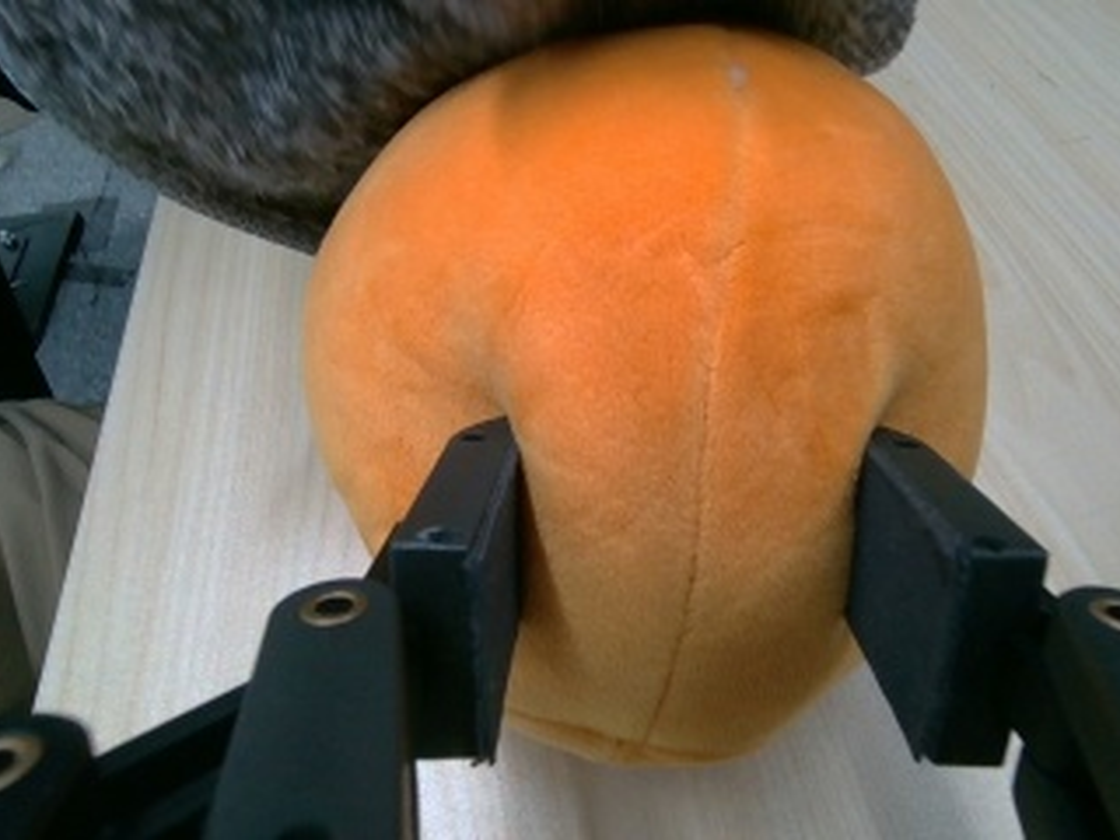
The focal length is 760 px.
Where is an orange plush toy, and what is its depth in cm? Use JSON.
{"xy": [649, 264], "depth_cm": 8.2}
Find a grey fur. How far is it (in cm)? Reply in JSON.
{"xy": [246, 96], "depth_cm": 12.9}
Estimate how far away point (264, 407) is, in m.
0.20
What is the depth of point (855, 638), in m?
0.09
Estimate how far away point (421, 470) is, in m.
0.10
